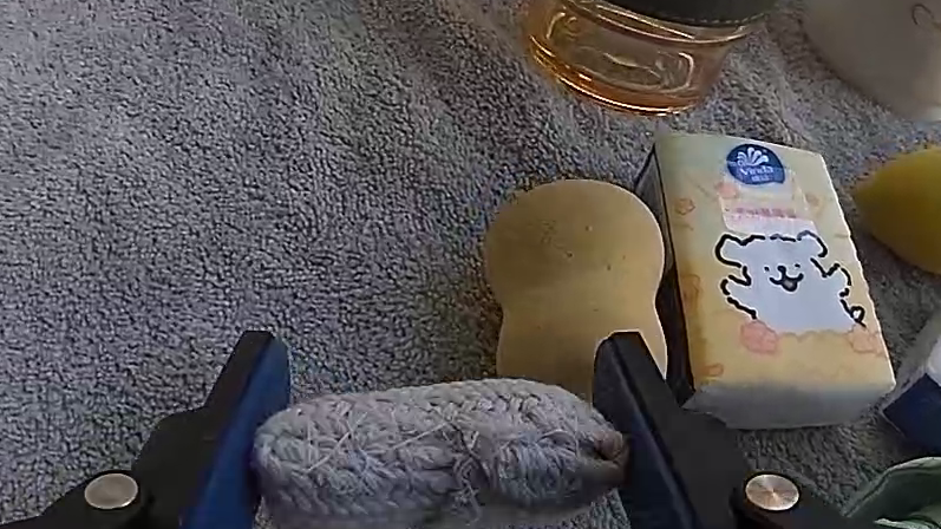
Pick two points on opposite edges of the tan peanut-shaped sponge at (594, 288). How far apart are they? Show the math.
Physical size ~ 3.5 cm
Endpoints: (490, 291), (658, 287)
Size in pixels = sqrt((658 - 490)**2 + (291 - 287)**2) = 168 px
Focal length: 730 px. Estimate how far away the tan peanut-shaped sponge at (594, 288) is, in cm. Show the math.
Distance from the camera = focal length * physical size / size in pixels = 730 * 3.5 / 168 = 15.2 cm
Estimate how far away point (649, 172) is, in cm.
18.7
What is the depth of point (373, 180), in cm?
19.6
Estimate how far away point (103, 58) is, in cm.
22.2
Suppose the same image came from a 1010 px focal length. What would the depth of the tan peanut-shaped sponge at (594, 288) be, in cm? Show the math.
Distance from the camera = focal length * physical size / size in pixels = 1010 * 3.5 / 168 = 21.0 cm
